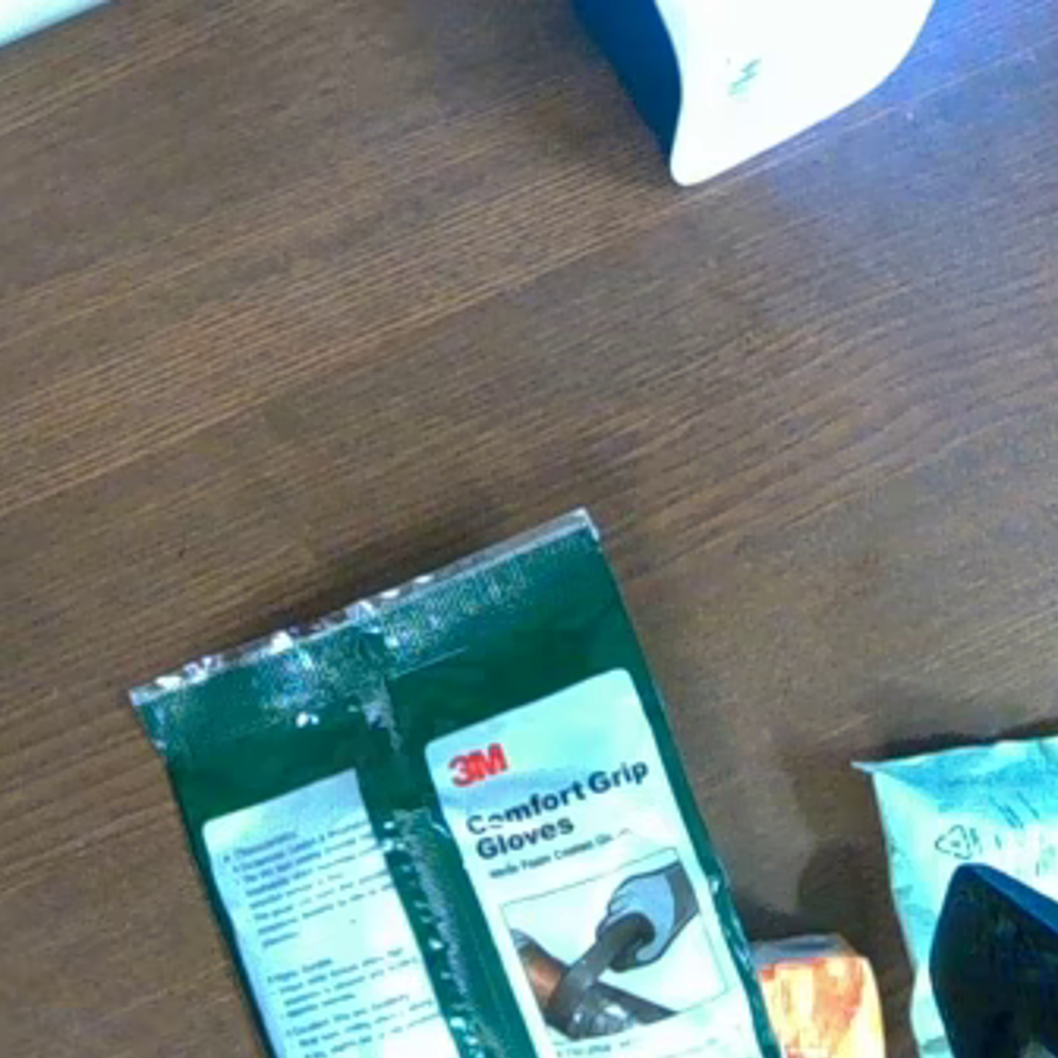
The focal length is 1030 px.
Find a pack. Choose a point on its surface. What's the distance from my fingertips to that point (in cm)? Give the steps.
Where the fingertips would meet: at (427, 931), depth ≈ 9.5 cm
Pack: at (467, 883), depth ≈ 27.3 cm
Ahead = object depth - fingertip depth = 27.3 - 9.5 = 17.8 cm
Right of the fingertips ≈ 0.9 cm
Down from the fingertips ≈ 5.0 cm
Distance = √(ahead² + right² + down²) = √(17.8² + 0.9² + 5.0²) = 18.5 cm
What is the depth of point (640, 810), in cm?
26.8
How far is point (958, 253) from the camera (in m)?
0.326
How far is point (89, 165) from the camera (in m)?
0.330
